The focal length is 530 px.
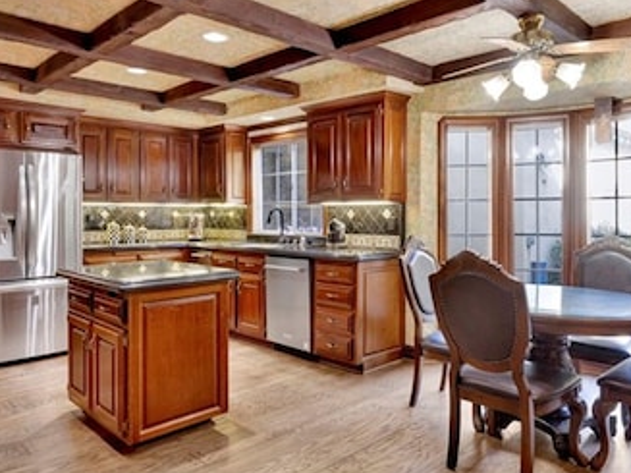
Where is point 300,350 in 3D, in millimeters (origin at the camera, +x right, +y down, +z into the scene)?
(-127, 996, 4703)

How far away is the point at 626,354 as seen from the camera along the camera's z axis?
301cm

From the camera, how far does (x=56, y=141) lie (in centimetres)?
495

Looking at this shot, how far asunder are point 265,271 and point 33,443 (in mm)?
2418

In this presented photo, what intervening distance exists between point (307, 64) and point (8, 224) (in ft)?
9.43

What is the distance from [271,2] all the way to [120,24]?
37.0 inches

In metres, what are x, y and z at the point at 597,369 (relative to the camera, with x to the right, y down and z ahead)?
(2.18, 1.02, 4.04)

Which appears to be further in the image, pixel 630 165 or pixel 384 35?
pixel 630 165

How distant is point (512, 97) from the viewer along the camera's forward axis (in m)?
4.11

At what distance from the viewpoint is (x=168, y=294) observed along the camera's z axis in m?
2.88

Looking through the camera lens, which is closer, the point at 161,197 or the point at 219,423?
the point at 219,423

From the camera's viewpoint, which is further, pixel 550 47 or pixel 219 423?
pixel 219 423

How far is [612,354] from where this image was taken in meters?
3.06

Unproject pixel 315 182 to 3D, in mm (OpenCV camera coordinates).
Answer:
(8, -527, 5047)

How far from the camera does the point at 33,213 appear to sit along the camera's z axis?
184 inches

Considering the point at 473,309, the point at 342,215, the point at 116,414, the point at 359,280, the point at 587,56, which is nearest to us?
the point at 473,309

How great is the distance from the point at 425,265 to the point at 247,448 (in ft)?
5.79

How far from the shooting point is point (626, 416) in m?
2.95

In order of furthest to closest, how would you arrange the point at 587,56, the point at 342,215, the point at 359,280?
the point at 342,215 → the point at 359,280 → the point at 587,56

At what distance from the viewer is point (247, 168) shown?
20.6 ft

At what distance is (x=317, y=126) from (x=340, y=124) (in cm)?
30

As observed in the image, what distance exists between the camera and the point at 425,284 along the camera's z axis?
12.4 ft

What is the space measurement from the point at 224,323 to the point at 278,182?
10.3ft
